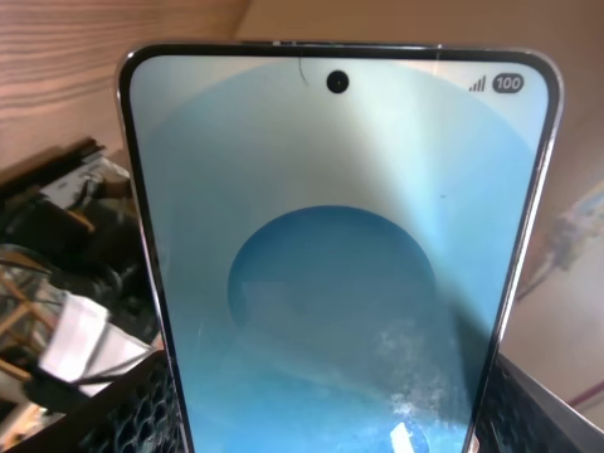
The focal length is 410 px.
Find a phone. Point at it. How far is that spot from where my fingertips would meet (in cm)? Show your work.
Where the fingertips would meet: pixel (323, 372), depth ≈ 9.5 cm
Phone: pixel (340, 161), depth ≈ 6.8 cm
Forward = object depth − fingertip depth = 6.8 − 9.5 = -2.7 cm
Right of the fingertips ≈ 0.3 cm
Down from the fingertips ≈ -4.5 cm
Distance = √(forward² + right² + down²) = √((-2.7)² + 0.3² + (-4.5)²) = 5.3 cm
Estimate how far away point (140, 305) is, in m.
0.423
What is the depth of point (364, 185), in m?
0.070
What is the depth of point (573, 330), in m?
2.327
